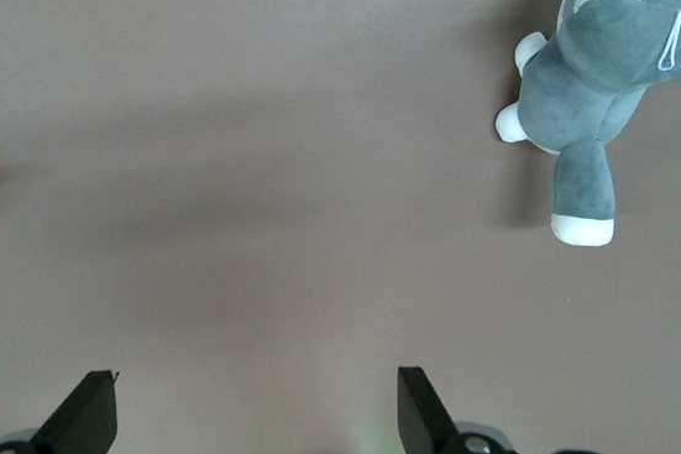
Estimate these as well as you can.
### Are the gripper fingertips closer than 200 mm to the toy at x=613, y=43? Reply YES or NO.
NO

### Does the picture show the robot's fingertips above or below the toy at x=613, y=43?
below

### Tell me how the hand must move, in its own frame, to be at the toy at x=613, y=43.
260 mm right, 155 mm up, 213 mm forward

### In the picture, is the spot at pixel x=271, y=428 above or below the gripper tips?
below

